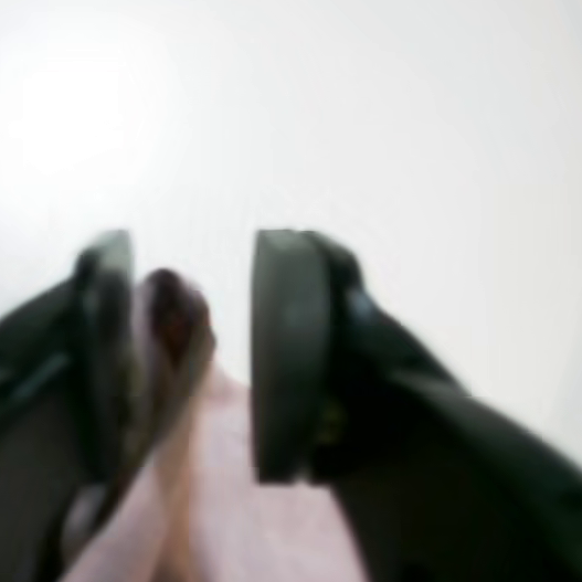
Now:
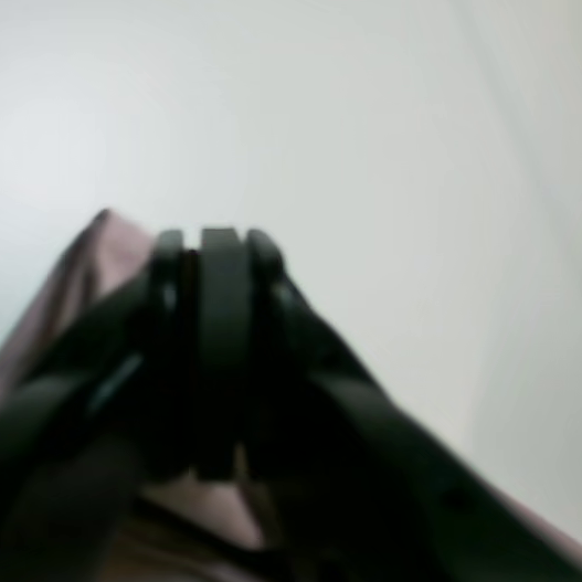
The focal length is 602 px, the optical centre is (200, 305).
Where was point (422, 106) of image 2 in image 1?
[490, 108]
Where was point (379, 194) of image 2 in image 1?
[424, 232]
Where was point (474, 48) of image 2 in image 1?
[564, 23]
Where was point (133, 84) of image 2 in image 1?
[98, 107]
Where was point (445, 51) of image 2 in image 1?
[526, 30]
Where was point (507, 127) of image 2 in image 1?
out of view
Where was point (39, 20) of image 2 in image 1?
out of view
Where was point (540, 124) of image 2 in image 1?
out of view
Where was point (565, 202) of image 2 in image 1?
out of view
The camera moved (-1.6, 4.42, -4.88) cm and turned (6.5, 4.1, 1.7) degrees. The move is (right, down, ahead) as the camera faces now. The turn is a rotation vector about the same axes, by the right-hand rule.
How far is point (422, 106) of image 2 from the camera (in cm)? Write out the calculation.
Same point in image 1: (490, 108)
Lens distortion: small
With the camera's turn undone = (490, 108) rotated by (-6.5, -4.1, -1.7) degrees = (426, 179)
Parallax in y = 179 − 106 = 73 px
Pixels from centre = 179 − 305 = -126 px
Depth = (focal length × move down − pixels from centre × move ahead) ÷ parallax = (602 × 4.42 − (-126) × (-4.88)) ÷ 73 = (2660.84 − 614.88) ÷ 73 = 2045.96 ÷ 73 = 28.0 cm
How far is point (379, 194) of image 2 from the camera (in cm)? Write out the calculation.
Same point in image 1: (424, 232)
Lens distortion: small
With the camera's turn undone = (424, 232) rotated by (-6.5, -4.1, -1.7) degrees = (373, 296)
Parallax in y = 296 − 194 = 102 px
Pixels from centre = 296 − 305 = -9 px
Depth = (focal length × move down − pixels from centre × move ahead) ÷ parallax = (602 × 4.42 − (-9) × (-4.88)) ÷ 102 = (2660.84 − 43.92) ÷ 102 = 2616.92 ÷ 102 = 25.7 cm
